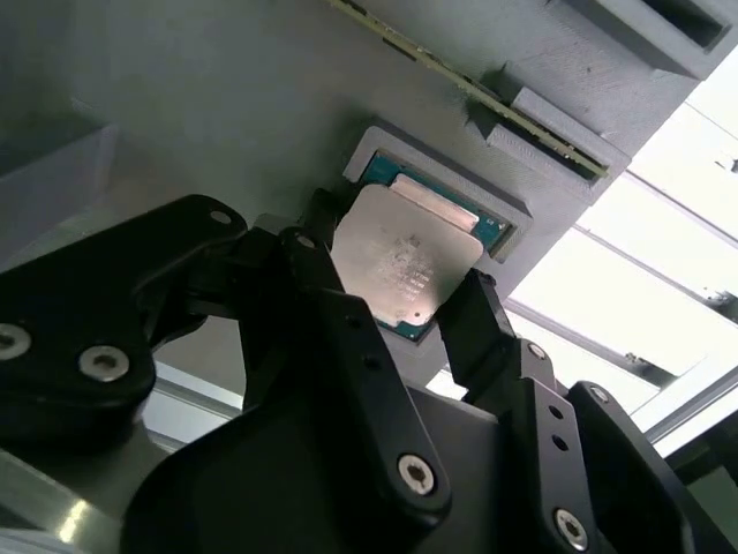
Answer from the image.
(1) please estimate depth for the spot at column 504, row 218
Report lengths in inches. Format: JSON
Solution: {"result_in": 5.4}
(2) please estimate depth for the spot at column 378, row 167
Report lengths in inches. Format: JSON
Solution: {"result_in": 5.2}
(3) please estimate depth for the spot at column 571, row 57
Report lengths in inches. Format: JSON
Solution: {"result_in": 4.9}
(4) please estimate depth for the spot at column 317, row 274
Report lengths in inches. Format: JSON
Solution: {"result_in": 4.0}
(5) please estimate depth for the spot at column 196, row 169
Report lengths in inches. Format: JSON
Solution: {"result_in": 5.8}
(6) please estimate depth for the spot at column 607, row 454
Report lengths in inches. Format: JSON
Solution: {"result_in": 3.8}
